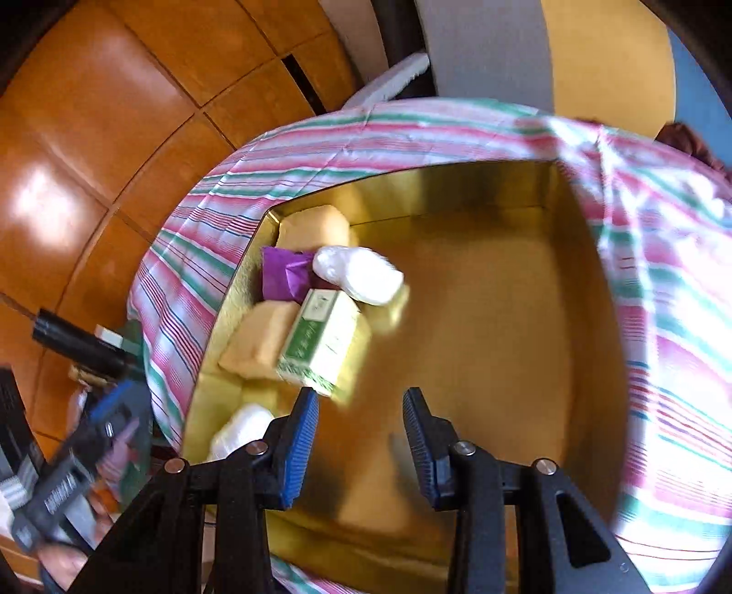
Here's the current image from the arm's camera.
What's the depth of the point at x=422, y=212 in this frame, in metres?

0.24 m.

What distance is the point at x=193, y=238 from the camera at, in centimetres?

43 cm.

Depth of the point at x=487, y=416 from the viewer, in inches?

6 in.

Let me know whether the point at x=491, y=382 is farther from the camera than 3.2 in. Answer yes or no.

Yes.

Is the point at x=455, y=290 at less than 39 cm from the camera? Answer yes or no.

Yes.

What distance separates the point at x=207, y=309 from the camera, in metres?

0.32 m.

